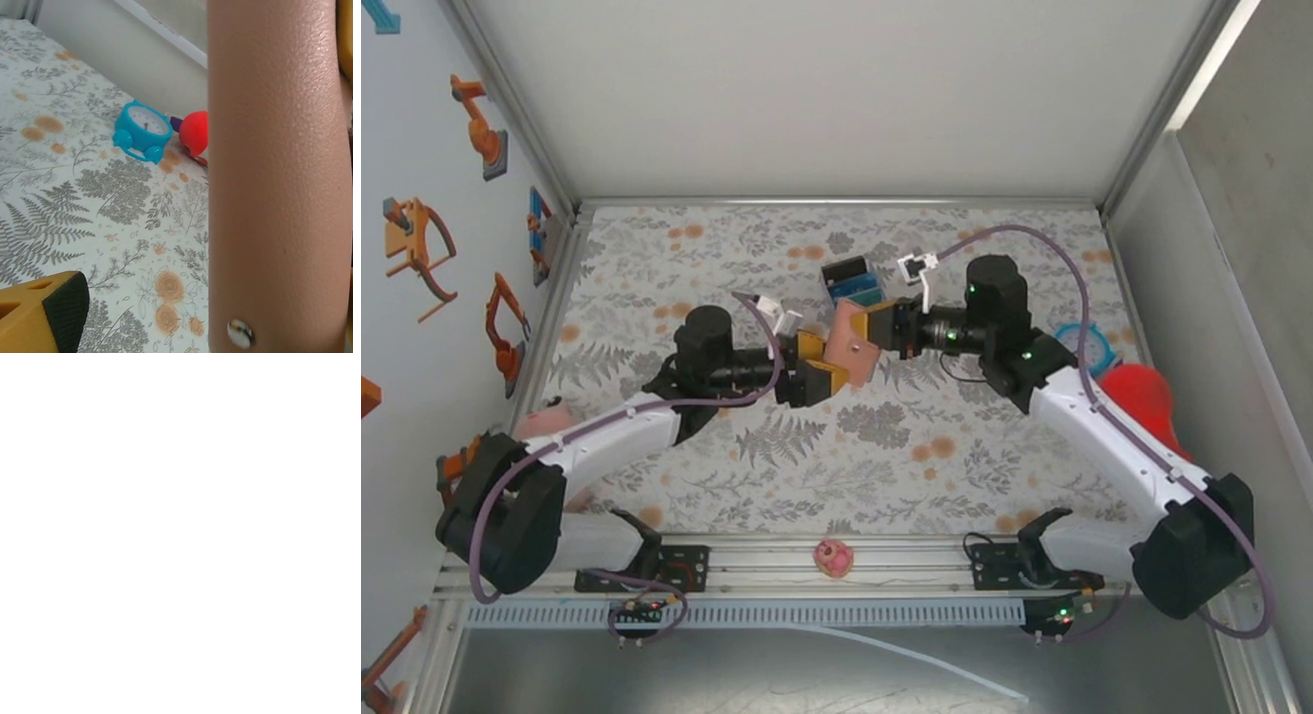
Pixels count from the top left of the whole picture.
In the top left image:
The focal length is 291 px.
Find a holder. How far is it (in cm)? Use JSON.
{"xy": [274, 177], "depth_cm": 5.4}
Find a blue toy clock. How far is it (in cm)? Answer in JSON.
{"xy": [143, 130], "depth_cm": 51.0}
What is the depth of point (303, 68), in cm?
5.2
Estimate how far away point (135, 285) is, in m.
0.329
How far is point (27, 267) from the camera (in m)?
0.277
